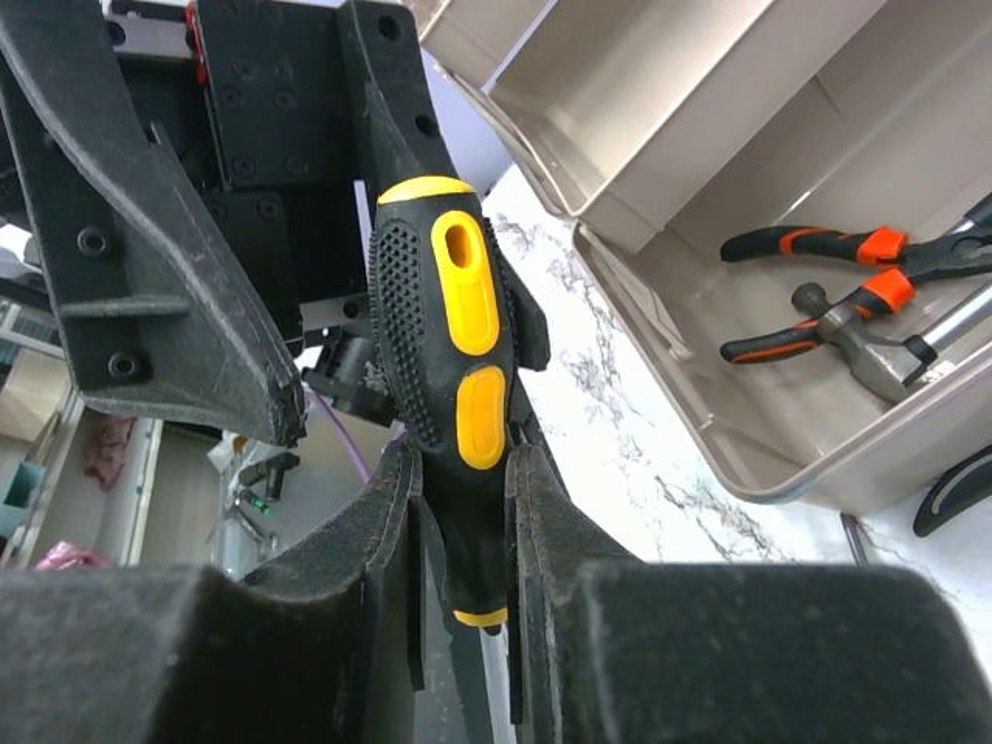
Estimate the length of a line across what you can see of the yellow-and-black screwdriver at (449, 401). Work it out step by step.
Real size ≈ 2.3 cm
Opposite edges: (401, 412), (509, 389)
Apparent size = √((509 - 401)² + (412 - 389)²) = 110 px
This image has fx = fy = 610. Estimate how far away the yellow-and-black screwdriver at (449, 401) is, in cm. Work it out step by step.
Depth = focal length × real size / apparent size = 610 × 2.3 / 110 = 12.8 cm
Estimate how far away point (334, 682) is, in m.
0.055
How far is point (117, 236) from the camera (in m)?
0.143
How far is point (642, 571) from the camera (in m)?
0.034
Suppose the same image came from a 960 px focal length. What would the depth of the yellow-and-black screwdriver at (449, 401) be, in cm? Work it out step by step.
Depth = focal length × real size / apparent size = 960 × 2.3 / 110 = 20.1 cm
